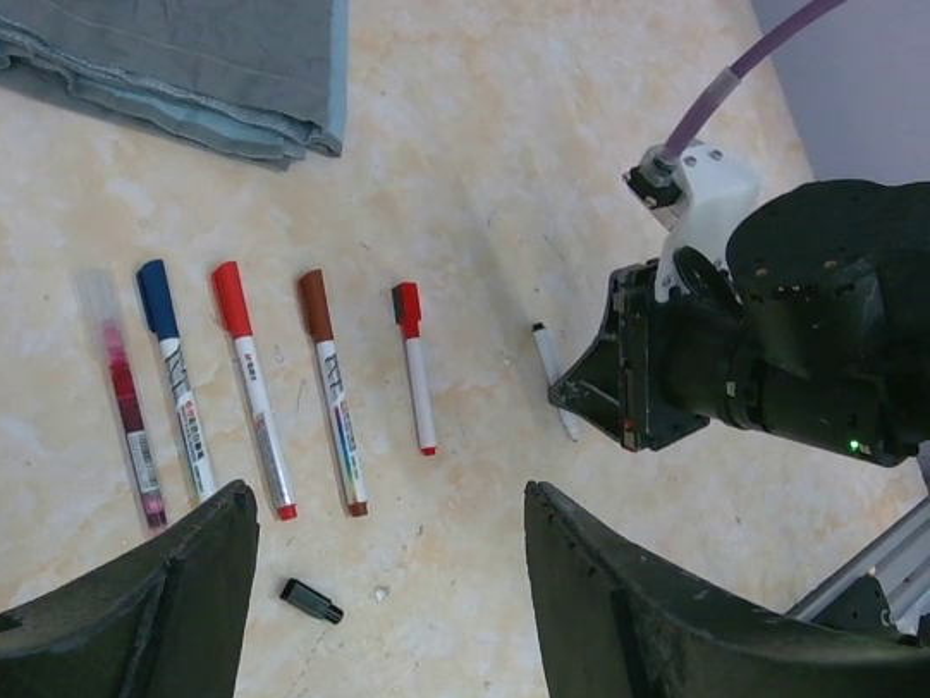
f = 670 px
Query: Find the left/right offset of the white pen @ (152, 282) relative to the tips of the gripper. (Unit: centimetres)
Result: left by 12
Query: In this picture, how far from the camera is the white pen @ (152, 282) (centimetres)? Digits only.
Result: 34
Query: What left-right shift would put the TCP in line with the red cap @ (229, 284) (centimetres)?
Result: left by 9
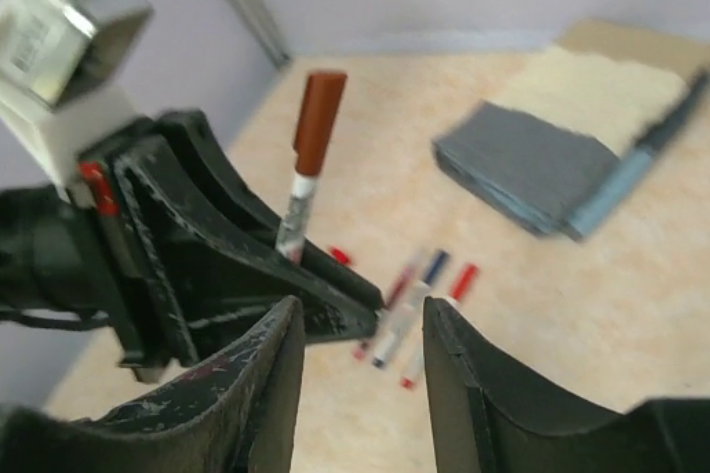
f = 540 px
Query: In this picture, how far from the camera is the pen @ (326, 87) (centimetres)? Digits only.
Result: 19
